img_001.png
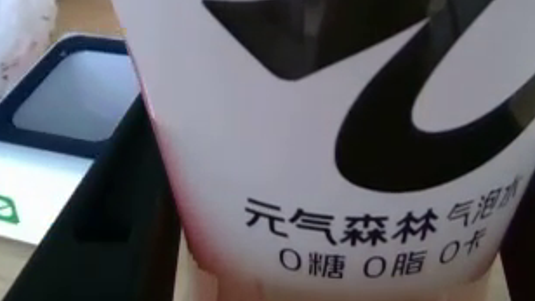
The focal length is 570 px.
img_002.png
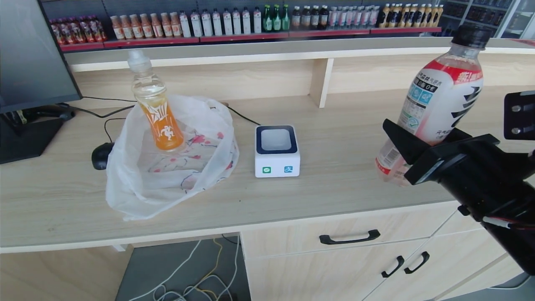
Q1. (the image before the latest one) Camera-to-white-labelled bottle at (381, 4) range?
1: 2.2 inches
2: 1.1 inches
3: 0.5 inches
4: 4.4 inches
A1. 1

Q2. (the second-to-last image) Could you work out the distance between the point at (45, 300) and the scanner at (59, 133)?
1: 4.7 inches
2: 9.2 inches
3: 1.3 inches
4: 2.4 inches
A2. 2

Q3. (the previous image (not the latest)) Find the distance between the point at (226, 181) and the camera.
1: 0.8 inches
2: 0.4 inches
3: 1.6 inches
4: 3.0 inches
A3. 4

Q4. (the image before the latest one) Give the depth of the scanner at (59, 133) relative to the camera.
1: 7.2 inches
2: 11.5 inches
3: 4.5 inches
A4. 2

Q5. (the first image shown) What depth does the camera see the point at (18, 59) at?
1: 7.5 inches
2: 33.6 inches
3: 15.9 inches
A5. 3

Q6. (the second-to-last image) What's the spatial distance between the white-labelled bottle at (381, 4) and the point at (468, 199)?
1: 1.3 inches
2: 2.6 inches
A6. 1

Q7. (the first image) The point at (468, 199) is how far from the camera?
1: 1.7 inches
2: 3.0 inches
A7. 2

